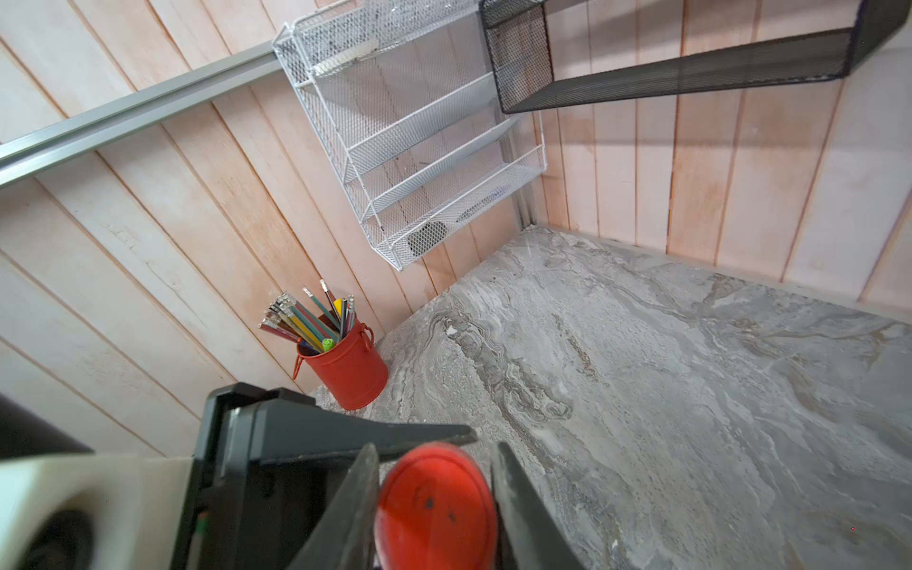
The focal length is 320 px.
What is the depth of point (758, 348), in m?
0.35
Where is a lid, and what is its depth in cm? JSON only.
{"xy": [435, 523], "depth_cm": 7.6}
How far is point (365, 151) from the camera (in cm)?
42.1
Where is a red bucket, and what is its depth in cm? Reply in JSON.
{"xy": [349, 369], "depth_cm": 45.5}
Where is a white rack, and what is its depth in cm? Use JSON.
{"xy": [346, 54], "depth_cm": 37.3}
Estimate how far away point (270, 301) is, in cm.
54.3
